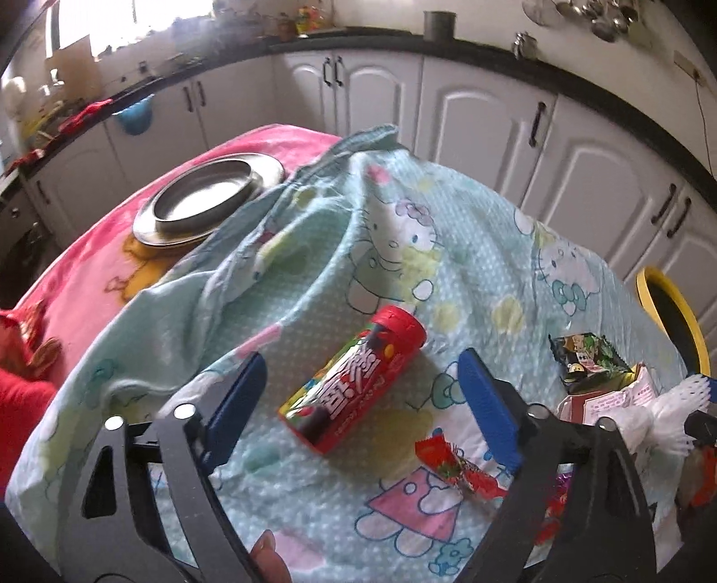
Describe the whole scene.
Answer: A red-capped tube lies on a light blue Hello Kitty cloth between the blue-padded jaws of a black gripper, with colorful wrappers and a white plastic bag to the right. Round metal dishes sit on a pink cloth at the left. White cabinets with dark handles and a dark countertop line the kitchen behind.
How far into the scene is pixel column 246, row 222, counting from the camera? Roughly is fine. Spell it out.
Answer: Twenty-three centimetres
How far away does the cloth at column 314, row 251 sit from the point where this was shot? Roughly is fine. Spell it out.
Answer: Twenty-two centimetres
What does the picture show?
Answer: A gripper's two jaws reach toward a red-capped tube lying on a light blue Hello Kitty cloth in a kitchen.
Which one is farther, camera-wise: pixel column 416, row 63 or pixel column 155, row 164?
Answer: Pixel column 155, row 164
